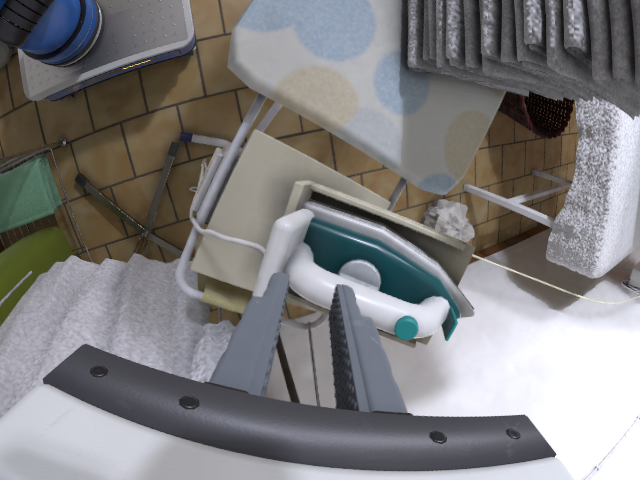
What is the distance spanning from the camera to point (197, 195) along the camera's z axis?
42.1 centimetres

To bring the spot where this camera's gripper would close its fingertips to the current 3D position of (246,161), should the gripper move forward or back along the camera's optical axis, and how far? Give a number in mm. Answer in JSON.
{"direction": "forward", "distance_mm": 176}

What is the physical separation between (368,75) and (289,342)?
1200mm

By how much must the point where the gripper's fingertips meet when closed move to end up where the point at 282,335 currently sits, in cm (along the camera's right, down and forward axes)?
(-15.9, 38.7, 119.8)

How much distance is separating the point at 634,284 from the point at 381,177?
4.733 ft

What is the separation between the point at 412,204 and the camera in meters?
1.46

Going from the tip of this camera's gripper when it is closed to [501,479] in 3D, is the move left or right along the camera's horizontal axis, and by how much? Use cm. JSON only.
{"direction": "right", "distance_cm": 4.6}

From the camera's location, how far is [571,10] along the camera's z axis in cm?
14.2

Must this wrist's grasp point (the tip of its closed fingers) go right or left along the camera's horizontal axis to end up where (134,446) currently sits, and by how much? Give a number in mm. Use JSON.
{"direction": "left", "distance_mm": 27}

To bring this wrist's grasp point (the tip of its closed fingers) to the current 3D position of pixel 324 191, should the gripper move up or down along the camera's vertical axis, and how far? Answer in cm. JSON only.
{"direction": "up", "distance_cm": 9.3}

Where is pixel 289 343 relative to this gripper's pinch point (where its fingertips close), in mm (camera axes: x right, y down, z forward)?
(-124, 406, 1145)

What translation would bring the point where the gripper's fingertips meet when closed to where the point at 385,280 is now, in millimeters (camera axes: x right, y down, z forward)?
(78, 8, 145)

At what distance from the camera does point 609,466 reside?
0.53 meters

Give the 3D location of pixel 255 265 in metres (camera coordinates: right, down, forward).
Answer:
(-0.087, 0.034, 0.436)

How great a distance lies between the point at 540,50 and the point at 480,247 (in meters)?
1.73

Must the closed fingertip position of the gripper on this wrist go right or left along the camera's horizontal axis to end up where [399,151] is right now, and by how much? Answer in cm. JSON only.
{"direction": "right", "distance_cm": 11.0}

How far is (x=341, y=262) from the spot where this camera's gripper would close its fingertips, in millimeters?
156

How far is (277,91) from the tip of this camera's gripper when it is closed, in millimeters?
242

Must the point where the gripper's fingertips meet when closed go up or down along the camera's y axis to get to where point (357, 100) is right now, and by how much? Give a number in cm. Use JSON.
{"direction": "up", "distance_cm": 20.2}

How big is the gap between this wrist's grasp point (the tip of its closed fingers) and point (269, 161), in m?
0.23
